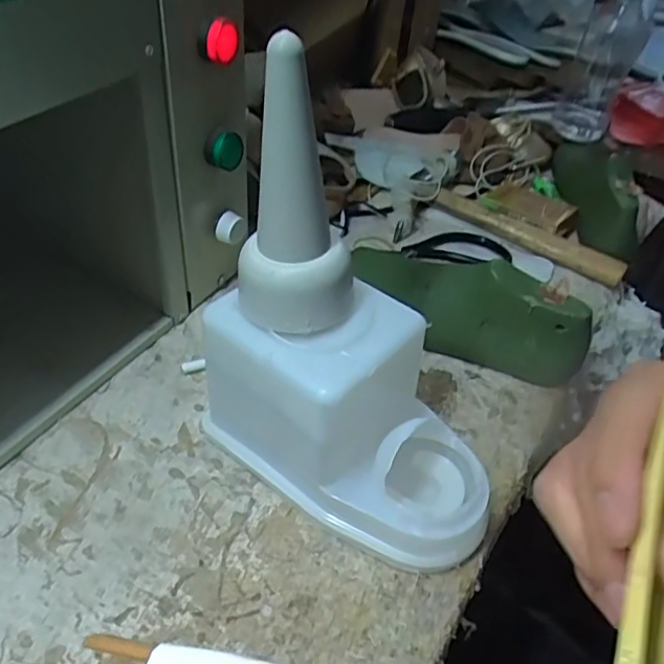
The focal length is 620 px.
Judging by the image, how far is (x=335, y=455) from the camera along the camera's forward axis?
1.183 feet

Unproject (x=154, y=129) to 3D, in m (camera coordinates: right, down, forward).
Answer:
(-0.120, -0.137, 0.420)

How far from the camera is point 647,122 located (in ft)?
2.511

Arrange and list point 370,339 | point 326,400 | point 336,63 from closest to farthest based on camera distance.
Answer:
point 326,400 → point 370,339 → point 336,63

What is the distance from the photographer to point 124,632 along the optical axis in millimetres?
355

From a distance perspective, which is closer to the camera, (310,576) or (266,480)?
(310,576)

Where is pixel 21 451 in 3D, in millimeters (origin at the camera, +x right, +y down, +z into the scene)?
(-216, 84, 434)

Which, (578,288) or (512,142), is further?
(512,142)

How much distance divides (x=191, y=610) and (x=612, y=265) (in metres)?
0.472

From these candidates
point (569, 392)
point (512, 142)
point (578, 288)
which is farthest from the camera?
point (512, 142)

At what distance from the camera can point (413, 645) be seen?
35.7 centimetres

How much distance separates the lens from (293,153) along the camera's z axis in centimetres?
33.3

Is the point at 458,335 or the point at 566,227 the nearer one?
the point at 458,335

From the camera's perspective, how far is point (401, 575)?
15.17 inches

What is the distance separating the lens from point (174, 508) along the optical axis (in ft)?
1.350

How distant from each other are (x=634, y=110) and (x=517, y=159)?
18.9 cm

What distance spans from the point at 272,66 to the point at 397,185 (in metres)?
0.374

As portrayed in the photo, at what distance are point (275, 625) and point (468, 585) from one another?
12.1 cm

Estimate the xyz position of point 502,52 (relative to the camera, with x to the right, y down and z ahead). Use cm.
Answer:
(23.6, -38.7, 86.4)

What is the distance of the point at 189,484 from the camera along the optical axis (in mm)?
425

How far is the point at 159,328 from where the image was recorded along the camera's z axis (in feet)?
1.692

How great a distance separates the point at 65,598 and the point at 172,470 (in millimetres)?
100

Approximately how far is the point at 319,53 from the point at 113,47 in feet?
1.831
